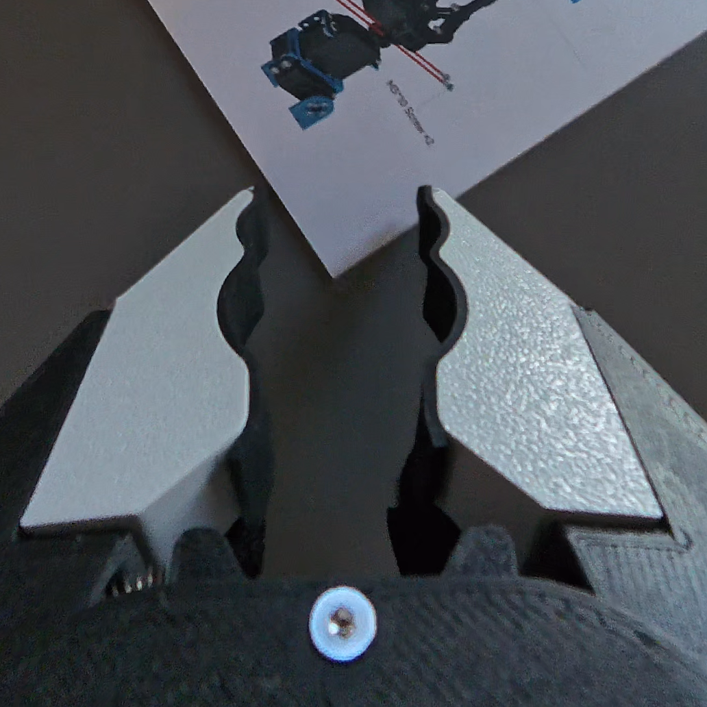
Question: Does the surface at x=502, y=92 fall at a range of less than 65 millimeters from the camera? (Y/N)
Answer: N.

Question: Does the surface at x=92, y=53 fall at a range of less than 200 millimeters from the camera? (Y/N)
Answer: Y.

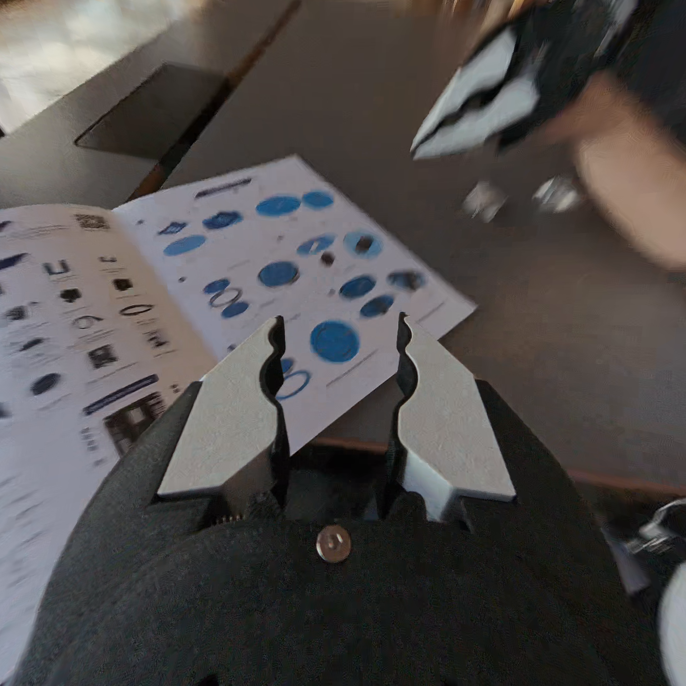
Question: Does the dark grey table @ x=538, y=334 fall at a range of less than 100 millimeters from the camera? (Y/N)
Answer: N.

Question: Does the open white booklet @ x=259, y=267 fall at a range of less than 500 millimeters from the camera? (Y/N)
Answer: Y.

